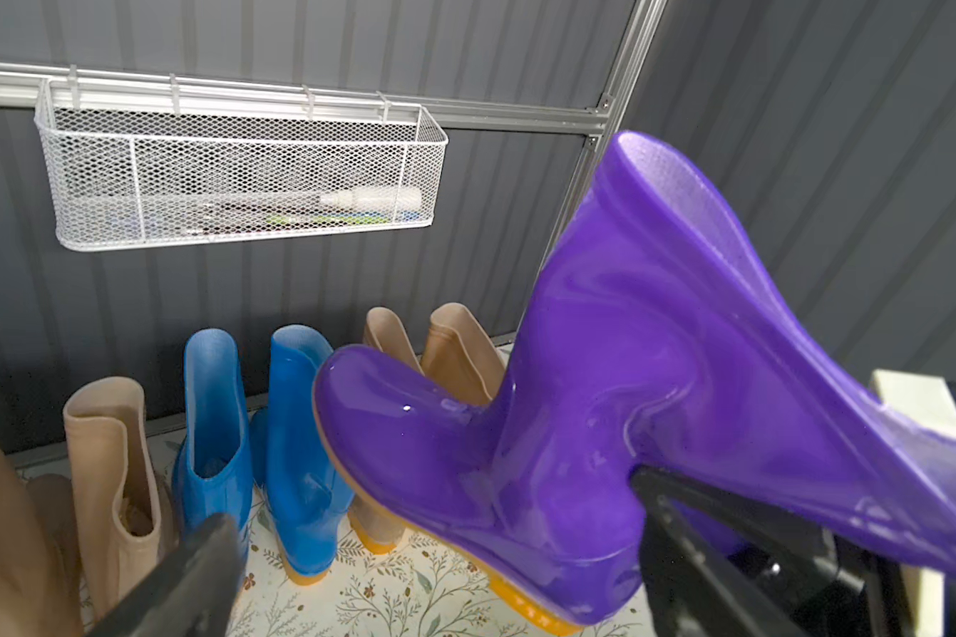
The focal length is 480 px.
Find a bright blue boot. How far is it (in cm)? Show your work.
Position in the image: (310, 497)
Edge pixels: (280, 329), (318, 580)
Apparent span = sqrt((318 - 280)^2 + (580 - 329)^2) = 254 px
Actual span: about 29.0 cm
Depth = focal length * actual span / apparent span = 480 * 29.0 / 254 = 54.8 cm
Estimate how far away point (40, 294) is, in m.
0.558
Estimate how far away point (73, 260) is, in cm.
55.7
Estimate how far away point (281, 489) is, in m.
0.541
